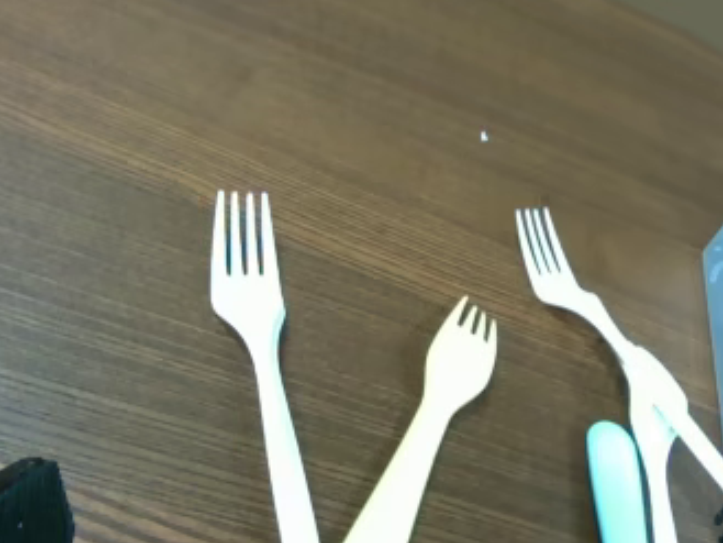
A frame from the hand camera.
Operator: To shove the white fork at (245, 284) toward the middle of the image, which side of it do you press on, left or right?
Robot: left
Operator: Going to the white fork at (245, 284) after the blue handle at (616, 469), would the gripper head left or right?
Robot: left
